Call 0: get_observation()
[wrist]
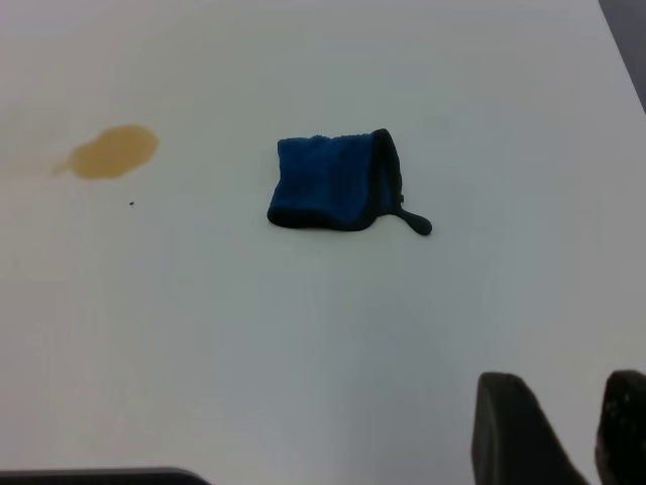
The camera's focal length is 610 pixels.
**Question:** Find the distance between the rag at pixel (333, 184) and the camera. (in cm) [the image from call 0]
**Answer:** 57.4cm.

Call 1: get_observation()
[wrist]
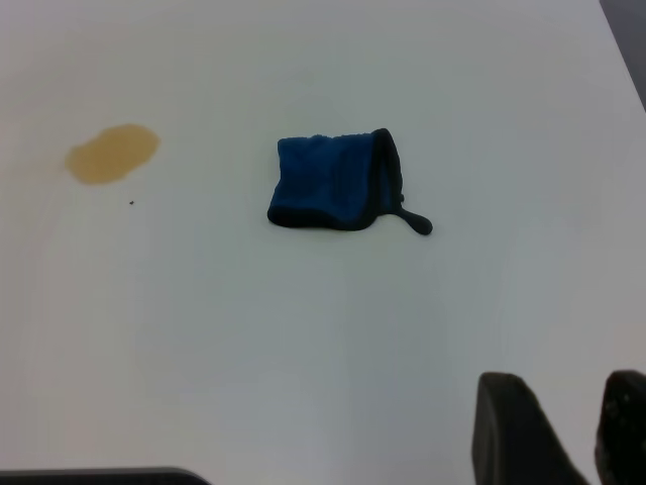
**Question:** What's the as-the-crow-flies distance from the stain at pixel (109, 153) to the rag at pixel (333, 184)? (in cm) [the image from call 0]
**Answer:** 23.2cm.

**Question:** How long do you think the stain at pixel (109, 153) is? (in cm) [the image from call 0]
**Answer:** 8.6cm.

